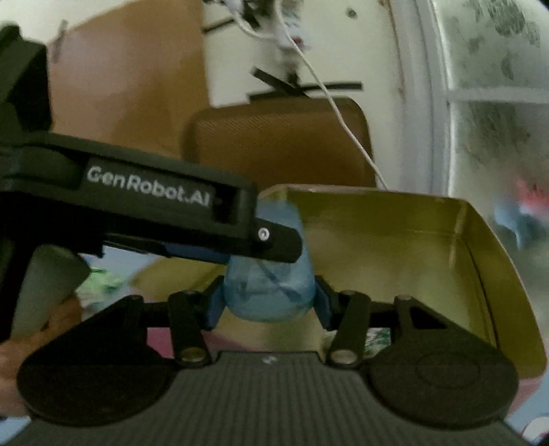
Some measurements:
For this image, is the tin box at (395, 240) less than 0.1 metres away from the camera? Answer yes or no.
No.
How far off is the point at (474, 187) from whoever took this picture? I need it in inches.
That's 13.8 inches.
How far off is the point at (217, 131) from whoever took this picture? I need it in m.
Looks like 0.445 metres.
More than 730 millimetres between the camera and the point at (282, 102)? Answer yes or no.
No.
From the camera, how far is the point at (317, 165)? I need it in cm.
That's 46.0 centimetres.
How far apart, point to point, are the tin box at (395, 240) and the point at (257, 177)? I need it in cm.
Roughly 26.5 centimetres.
